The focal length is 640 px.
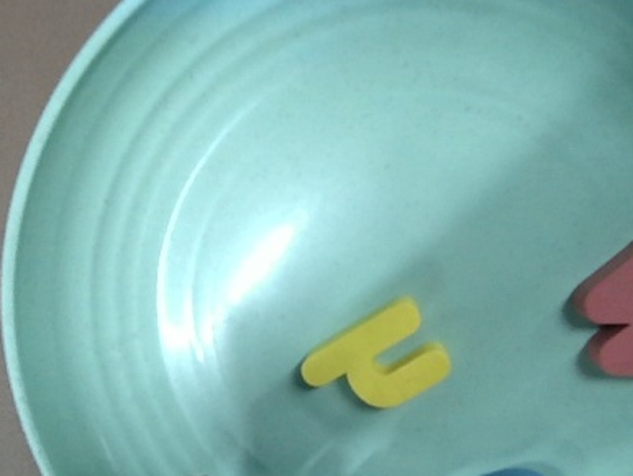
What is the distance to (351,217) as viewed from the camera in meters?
0.17

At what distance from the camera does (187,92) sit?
0.16 meters

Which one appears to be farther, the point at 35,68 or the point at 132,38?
the point at 35,68

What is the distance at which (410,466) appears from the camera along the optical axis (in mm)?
172

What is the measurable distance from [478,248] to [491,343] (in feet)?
0.08

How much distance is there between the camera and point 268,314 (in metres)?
0.17

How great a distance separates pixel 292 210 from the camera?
0.17m

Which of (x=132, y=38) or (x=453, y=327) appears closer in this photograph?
(x=132, y=38)

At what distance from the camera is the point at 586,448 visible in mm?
167

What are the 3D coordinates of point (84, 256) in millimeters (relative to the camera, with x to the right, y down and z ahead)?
(-60, 5, 164)

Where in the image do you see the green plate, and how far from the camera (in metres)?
(282, 140), 0.164 metres

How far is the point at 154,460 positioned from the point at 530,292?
11.2cm

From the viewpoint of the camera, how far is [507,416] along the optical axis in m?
0.17

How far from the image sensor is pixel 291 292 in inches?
6.65

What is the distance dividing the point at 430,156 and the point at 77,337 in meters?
0.10

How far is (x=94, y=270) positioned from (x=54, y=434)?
0.04 m

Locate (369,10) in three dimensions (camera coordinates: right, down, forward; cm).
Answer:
(1.3, -5.4, 15.6)
